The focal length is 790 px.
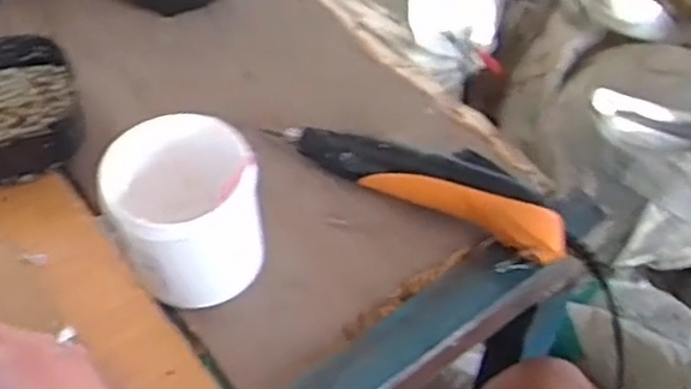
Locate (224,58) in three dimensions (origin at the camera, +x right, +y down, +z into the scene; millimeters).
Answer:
(-114, -127, 747)

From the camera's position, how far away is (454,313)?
0.576 meters

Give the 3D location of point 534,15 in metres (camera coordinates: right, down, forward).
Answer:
(0.399, -0.379, 1.698)

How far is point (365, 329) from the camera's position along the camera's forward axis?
0.554 meters

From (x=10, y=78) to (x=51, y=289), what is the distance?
0.699ft

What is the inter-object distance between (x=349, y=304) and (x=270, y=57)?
27.6cm

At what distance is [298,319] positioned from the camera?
22.16 inches

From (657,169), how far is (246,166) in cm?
100.8

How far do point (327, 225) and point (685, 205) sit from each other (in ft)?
3.048

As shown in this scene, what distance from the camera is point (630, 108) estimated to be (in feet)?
4.565

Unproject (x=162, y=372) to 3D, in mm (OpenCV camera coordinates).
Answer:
(-122, 120, 523)

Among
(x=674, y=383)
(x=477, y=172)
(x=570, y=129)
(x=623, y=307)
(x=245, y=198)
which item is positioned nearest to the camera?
(x=245, y=198)

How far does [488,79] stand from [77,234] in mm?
1199

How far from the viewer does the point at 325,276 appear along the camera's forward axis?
1.939ft

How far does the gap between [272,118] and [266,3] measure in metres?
0.125

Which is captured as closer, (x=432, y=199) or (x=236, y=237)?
(x=236, y=237)

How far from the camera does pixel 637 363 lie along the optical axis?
3.394 feet

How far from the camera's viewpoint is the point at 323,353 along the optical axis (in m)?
0.542

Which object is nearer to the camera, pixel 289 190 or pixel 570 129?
pixel 289 190

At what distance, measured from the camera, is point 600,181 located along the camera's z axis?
1441 millimetres

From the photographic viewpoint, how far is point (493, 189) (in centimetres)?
58.3

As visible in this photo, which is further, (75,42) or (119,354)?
(75,42)

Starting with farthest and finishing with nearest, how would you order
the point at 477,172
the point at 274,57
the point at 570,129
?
the point at 570,129
the point at 274,57
the point at 477,172
